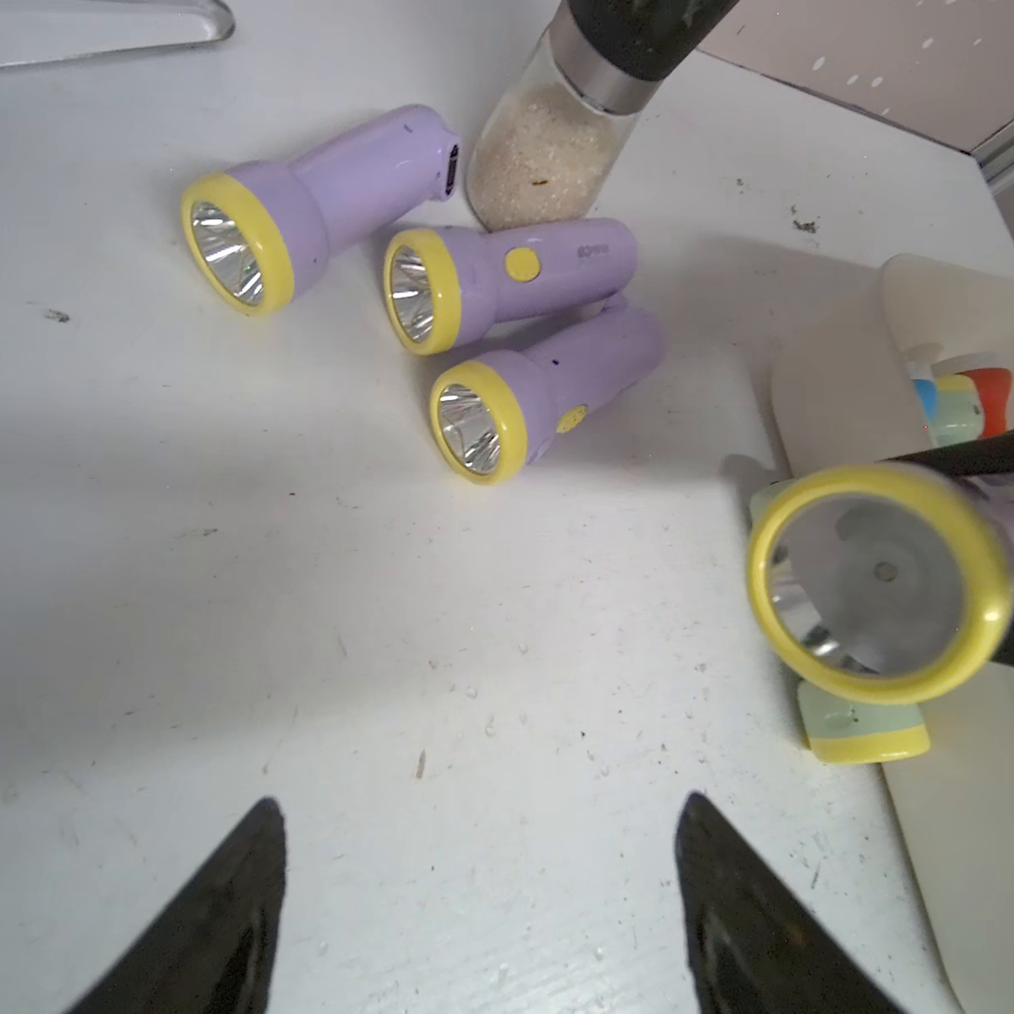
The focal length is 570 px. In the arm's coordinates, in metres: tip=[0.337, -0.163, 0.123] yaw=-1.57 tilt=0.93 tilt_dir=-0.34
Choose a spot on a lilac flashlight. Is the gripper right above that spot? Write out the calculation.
Lilac flashlight: at (270, 216)
Spot straight below the gripper: (342, 782)
Gap right in the picture ≈ -0.048 m
Gap up in the picture ≈ 0.164 m
Picture right, in the arm's axes = (cos(yaw), sin(yaw)) = (cos(-1.57), sin(-1.57)) = (0.001, -1.000)
Picture up, in the arm's axes = (-sin(yaw), cos(yaw)) = (1.000, 0.001)
Move = gap right · picture right + gap up · picture up = -0.048 · (0.001, -1.000) + 0.164 · (1.000, 0.001) = (0.164, 0.048) m
Goal = tip + move = (0.337, -0.163) + (0.164, 0.048) = (0.501, -0.115) m
Distance to move = √(0.164² + 0.048²) = 0.171 m
Lined up (within 0.02 m)? 0.171 ≥ 0.02, so no
